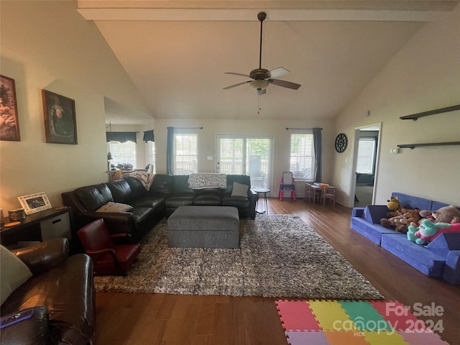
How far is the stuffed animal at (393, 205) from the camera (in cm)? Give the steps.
Edge pixels: (393, 196), (393, 216)
Physical size ≈ 36.0 cm
Size in pixels = 216 − 196 = 20 px
Focal length ≈ 190 px
Distance = focal length × physical size ÷ size in pixels = 190 × 36.0 ÷ 20 = 342.0 cm
